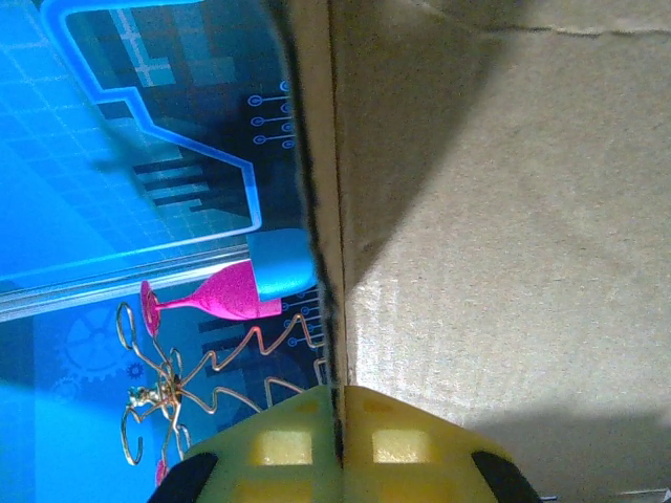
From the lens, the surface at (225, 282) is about 0.536 meters away.
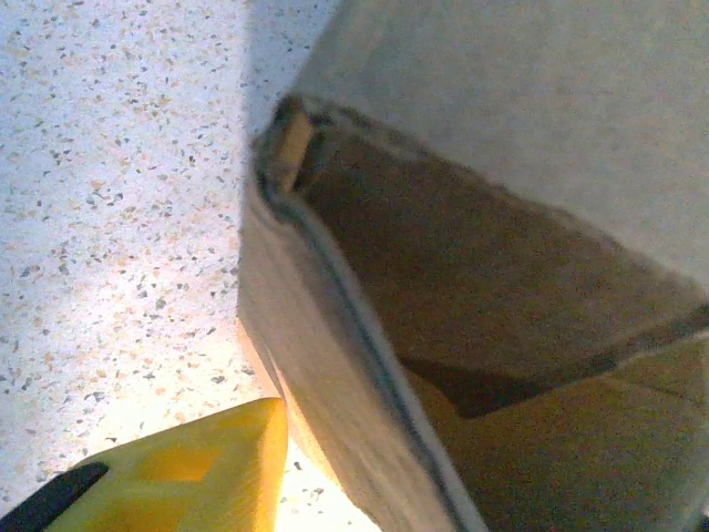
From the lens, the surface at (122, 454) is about 0.067 meters away.
